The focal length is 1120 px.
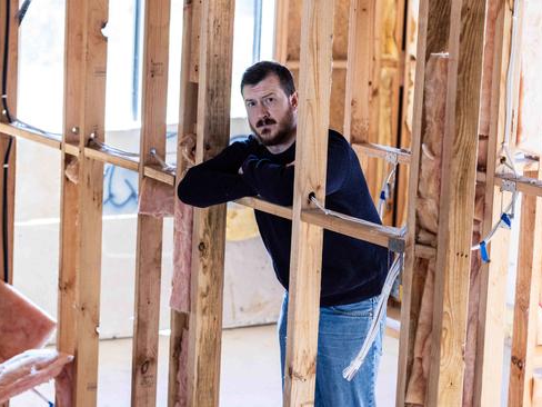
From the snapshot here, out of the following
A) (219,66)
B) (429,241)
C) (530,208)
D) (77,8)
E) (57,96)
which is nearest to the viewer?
(429,241)

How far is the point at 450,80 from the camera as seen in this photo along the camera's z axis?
7.45ft

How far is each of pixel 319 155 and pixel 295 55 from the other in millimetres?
3906

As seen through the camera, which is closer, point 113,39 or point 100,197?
point 100,197

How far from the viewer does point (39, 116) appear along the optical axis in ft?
19.7

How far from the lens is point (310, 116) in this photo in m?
2.72

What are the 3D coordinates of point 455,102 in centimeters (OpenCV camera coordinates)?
(37, -20, 226)

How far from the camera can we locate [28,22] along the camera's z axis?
588 cm

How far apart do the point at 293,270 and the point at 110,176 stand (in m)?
3.50

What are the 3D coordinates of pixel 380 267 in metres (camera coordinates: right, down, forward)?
(0.32, 0.19, 3.31)

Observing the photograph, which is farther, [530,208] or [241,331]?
[241,331]

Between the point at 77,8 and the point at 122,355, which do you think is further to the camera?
the point at 122,355

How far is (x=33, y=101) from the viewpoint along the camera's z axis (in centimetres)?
599

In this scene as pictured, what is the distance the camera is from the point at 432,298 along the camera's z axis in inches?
94.5

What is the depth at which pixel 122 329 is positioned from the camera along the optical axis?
21.0 feet

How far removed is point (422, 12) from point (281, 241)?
107 centimetres

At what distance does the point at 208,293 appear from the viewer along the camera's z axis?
3281 mm

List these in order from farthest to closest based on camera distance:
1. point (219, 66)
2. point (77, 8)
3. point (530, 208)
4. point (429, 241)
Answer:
point (530, 208)
point (77, 8)
point (219, 66)
point (429, 241)

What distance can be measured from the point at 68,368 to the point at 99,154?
0.84 m

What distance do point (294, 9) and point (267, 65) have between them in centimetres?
345

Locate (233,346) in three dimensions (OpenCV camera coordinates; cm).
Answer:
(-21, 82, 640)

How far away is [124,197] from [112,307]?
0.63 m

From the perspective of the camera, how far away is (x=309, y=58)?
2694 mm
